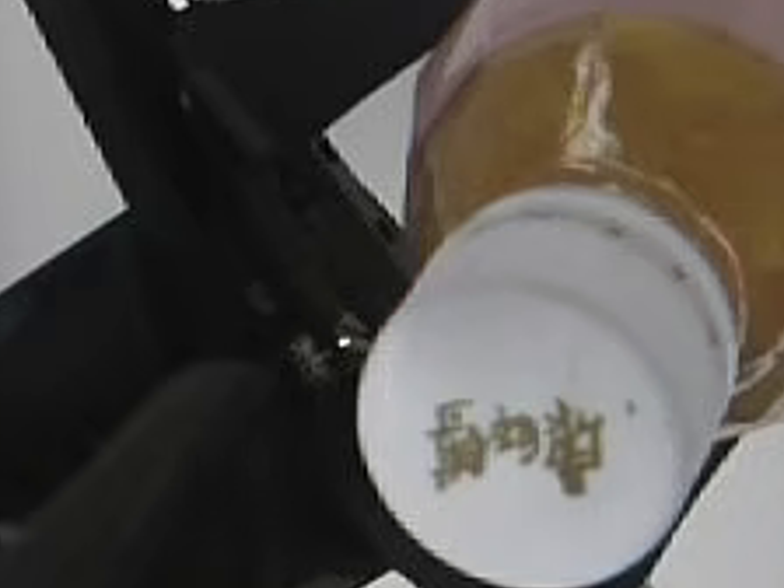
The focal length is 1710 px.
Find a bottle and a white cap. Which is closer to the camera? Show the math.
Bottle: at (680, 173), depth ≈ 16.9 cm
White cap: at (551, 376), depth ≈ 14.3 cm
Compare the depths: 14.3 < 16.9
Closer: white cap
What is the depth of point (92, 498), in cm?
9.6
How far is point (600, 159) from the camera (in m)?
0.17
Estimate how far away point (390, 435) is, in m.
0.15
